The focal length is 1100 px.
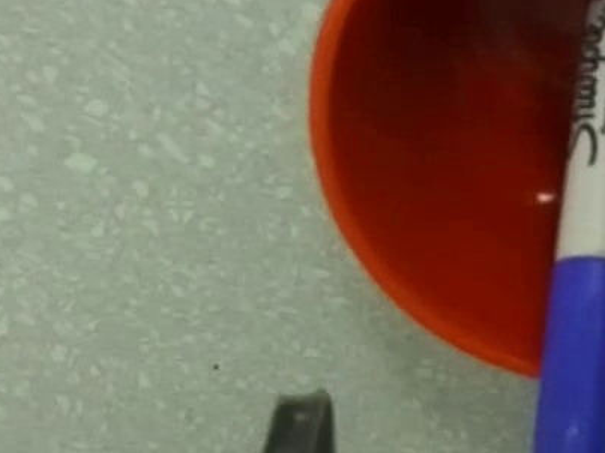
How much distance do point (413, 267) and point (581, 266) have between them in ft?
0.09

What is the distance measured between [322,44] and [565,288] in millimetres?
54

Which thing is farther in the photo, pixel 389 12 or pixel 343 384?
pixel 343 384

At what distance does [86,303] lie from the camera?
0.31 meters

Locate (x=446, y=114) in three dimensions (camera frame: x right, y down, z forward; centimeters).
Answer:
(2.7, -2.1, 20.6)

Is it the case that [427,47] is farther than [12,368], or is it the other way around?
[12,368]

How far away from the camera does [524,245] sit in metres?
0.20

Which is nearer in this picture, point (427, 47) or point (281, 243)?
point (427, 47)

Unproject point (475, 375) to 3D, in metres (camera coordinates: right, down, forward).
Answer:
(0.046, 0.040, 0.290)

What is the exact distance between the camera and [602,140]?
0.18 m

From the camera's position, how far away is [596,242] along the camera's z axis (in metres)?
0.17

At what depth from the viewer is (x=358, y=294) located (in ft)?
0.94

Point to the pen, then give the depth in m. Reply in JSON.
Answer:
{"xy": [589, 357], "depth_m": 0.164}

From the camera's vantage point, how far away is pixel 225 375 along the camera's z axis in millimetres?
311

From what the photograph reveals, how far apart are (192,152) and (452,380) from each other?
91 mm

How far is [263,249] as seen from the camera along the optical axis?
287 millimetres

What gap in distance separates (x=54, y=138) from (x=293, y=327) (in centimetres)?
7.8

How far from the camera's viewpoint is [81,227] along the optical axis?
0.975 feet
